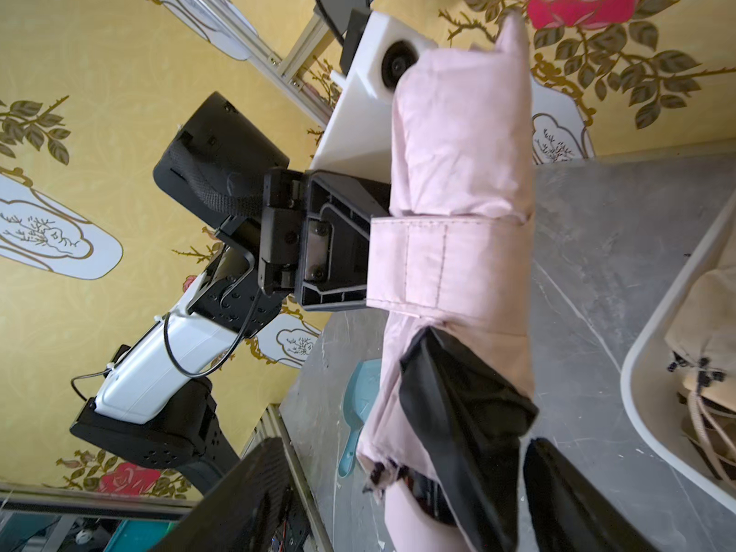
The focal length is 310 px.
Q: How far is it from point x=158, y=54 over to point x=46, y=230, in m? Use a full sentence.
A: Going straight from point x=158, y=54 to point x=46, y=230 covers 0.39 m.
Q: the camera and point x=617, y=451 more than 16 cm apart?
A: Yes
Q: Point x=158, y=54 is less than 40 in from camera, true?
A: Yes
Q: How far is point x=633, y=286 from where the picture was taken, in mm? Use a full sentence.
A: The camera sees point x=633, y=286 at a depth of 342 mm.
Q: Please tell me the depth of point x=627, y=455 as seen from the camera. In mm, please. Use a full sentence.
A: The distance from the camera to point x=627, y=455 is 280 mm.
